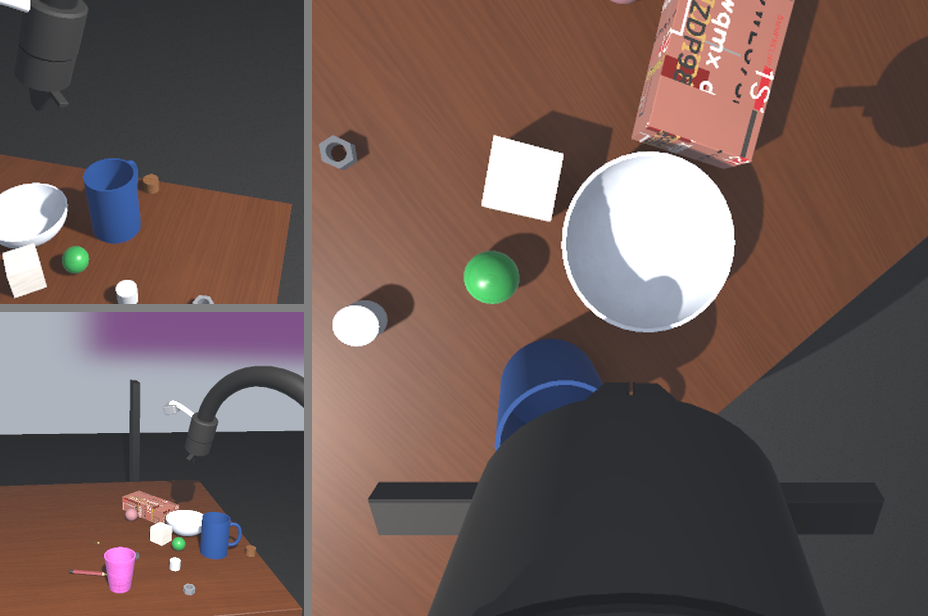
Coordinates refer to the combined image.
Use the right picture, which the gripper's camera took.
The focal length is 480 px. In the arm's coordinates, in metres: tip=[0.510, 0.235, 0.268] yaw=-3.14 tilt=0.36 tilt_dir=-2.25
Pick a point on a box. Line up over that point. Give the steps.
Box: at (711, 77)
Going straight down, the gripper lands at: (560, 287)
Gap right in the image ≈ 0.105 m
Gap up in the image ≈ 0.158 m
Image right, in the arm's axes = (cos(yaw), sin(yaw)) = (cos(-3.14), sin(-3.14)) = (-1.000, -0.002)
Image up, in the arm's axes = (-sin(yaw), cos(yaw)) = (0.002, -1.000)
Move = gap right × image right + gap up × image up = 0.105 × (-1.000, -0.002) + 0.158 × (0.002, -1.000) = (-0.105, -0.158) m
New position = tip + move = (0.510, 0.235) + (-0.105, -0.158) = (0.405, 0.077) m
Distance to move = √((-0.105)² + (-0.158)²) = 0.190 m
Lined up to begin with (within 0.02 m)? 0.190 ≥ 0.02, so no
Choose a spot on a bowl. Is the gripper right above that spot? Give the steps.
Bowl: at (647, 241)
Going straight down, the gripper lands at: (560, 287)
Gap right in the image ≈ 0.073 m
Gap up in the image ≈ 0.038 m
Image right, in the arm's axes = (cos(yaw), sin(yaw)) = (cos(-3.14), sin(-3.14)) = (-1.000, -0.002)
Image up, in the arm's axes = (-sin(yaw), cos(yaw)) = (0.002, -1.000)
Move = gap right × image right + gap up × image up = 0.073 × (-1.000, -0.002) + 0.038 × (0.002, -1.000) = (-0.073, -0.038) m
New position = tip + move = (0.510, 0.235) + (-0.073, -0.038) = (0.437, 0.197) m
Distance to move = √((-0.073)² + (-0.038)²) = 0.082 m
Lined up (within 0.02 m)? 0.082 ≥ 0.02, so no
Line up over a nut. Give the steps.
Nut: at (328, 157)
Going straight down, the gripper lands at: (560, 287)
Gap right in the image ≈ -0.157 m
Gap up in the image ≈ 0.093 m
Image right, in the arm's axes = (cos(yaw), sin(yaw)) = (cos(-3.14), sin(-3.14)) = (-1.000, -0.002)
Image up, in the arm's axes = (-sin(yaw), cos(yaw)) = (0.002, -1.000)
Move = gap right × image right + gap up × image up = -0.157 × (-1.000, -0.002) + 0.093 × (0.002, -1.000) = (0.157, -0.093) m
New position = tip + move = (0.510, 0.235) + (0.157, -0.093) = (0.667, 0.142) m
Distance to move = √(0.157² + (-0.093)²) = 0.182 m
Lined up to begin with (within 0.02 m)? 0.182 ≥ 0.02, so no
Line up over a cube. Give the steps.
Cube: at (521, 179)
Going straight down, the gripper lands at: (560, 287)
Gap right in the image ≈ -0.029 m
Gap up in the image ≈ 0.082 m
Image right, in the arm's axes = (cos(yaw), sin(yaw)) = (cos(-3.14), sin(-3.14)) = (-1.000, -0.002)
Image up, in the arm's axes = (-sin(yaw), cos(yaw)) = (0.002, -1.000)
Move = gap right × image right + gap up × image up = -0.029 × (-1.000, -0.002) + 0.082 × (0.002, -1.000) = (0.029, -0.082) m
New position = tip + move = (0.510, 0.235) + (0.029, -0.082) = (0.539, 0.153) m
Distance to move = √(0.029² + (-0.082)²) = 0.087 m
Lined up to begin with (within 0.02 m)? 0.087 ≥ 0.02, so no
